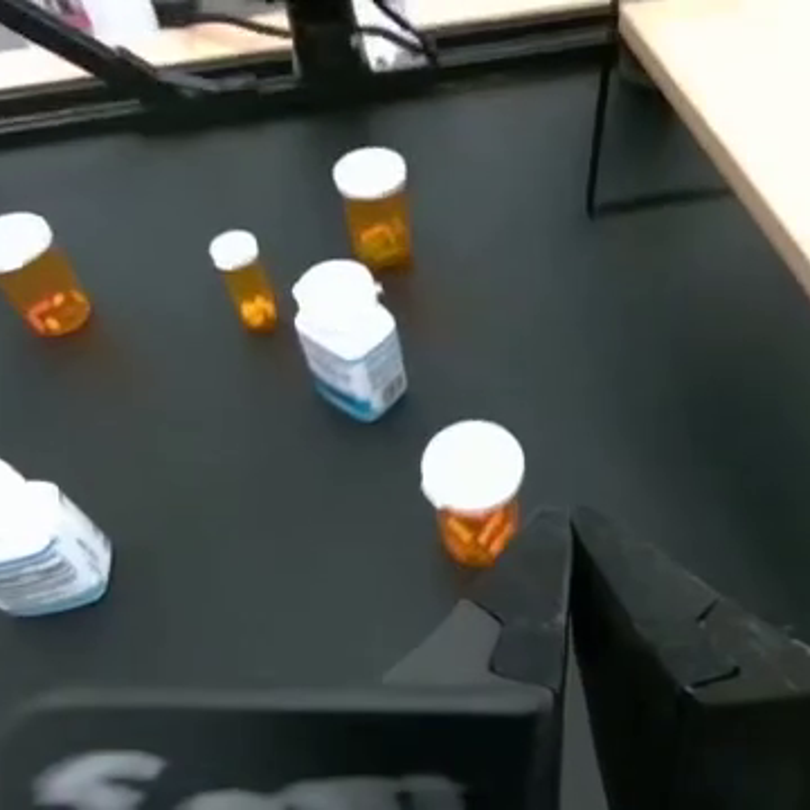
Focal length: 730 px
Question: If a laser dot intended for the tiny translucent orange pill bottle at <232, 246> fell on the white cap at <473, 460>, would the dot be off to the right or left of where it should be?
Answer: Right.

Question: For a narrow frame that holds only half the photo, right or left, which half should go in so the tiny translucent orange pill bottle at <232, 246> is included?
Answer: Left.

